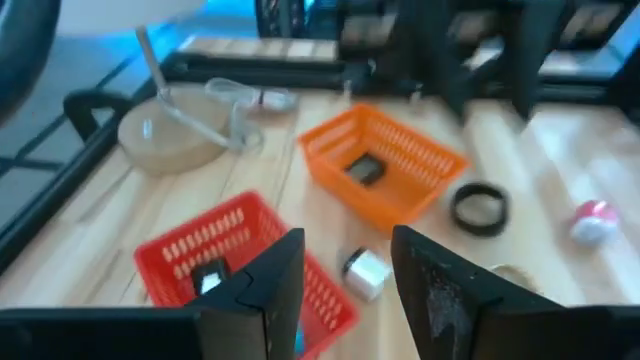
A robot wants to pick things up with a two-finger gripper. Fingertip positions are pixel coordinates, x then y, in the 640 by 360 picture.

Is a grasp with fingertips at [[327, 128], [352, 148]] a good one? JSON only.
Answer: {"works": true}

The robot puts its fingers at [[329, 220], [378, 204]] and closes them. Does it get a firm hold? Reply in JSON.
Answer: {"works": false, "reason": "off_balance"}

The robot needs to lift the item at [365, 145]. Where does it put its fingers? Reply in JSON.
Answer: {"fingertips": [[408, 209], [431, 230]]}

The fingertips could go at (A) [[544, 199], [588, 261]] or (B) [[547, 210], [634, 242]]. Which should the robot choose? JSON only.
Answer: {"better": "B", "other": "slips"}

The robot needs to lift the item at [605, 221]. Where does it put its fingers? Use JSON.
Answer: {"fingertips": [[561, 209], [618, 246]]}

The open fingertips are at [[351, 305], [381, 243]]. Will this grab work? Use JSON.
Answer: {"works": false, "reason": "blocked"}

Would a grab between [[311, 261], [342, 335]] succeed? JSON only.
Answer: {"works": false, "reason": "misses"}

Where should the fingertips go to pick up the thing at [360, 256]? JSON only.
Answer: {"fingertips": [[345, 249], [387, 312]]}

